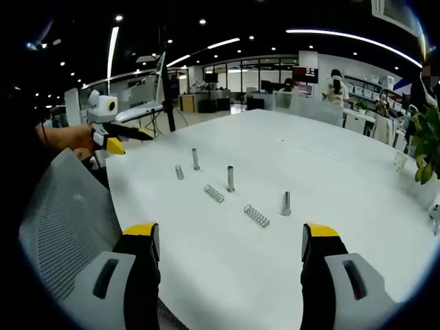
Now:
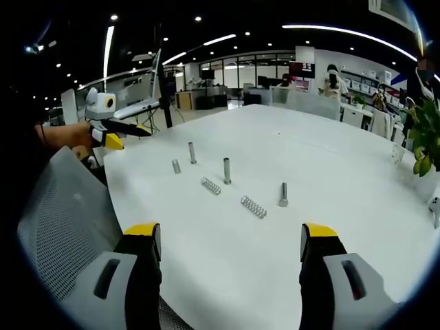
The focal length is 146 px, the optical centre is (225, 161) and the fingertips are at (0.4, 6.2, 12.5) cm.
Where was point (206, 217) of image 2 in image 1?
[209, 225]
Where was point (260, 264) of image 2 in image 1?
[262, 271]
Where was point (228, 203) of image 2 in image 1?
[231, 211]
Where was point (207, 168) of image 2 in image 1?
[210, 174]
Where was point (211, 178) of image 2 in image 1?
[214, 185]
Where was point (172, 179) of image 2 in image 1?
[175, 185]
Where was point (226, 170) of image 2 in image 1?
[230, 178]
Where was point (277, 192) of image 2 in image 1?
[280, 201]
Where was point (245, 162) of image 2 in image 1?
[247, 168]
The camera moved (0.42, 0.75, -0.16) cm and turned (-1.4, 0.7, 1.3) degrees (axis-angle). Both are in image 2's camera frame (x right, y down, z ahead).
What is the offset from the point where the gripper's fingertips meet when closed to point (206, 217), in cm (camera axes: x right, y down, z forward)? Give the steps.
In image 1: (209, 225)
Lens distortion: small
With the camera's turn undone = (209, 225) rotated by (1.4, -0.7, -1.3) degrees = (209, 221)
Shift in y = 221 - 217 = 4 px, too small to triangulate
Depth ≈ 23.3 cm
Right of the camera ≈ -3.3 cm
Down from the camera ≈ 9.5 cm
Offset = (right, down, depth) - fingertips = (-3.3, 9.5, 23.3) - (0.4, 6.2, 12.5) = (-3.7, 3.3, 10.8) cm
Between the fingers? no
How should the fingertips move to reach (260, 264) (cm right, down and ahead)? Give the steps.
In image 1: (262, 271)
Lens distortion: too large to triangulate
Depth ≈ 15.5 cm
Right of the camera ≈ 4.6 cm
Down from the camera ≈ 13.6 cm
Offset = (right, down, depth) - fingertips = (4.6, 13.6, 15.5) - (0.4, 6.2, 12.5) = (4.2, 7.4, 3.0) cm
Between the fingers? no
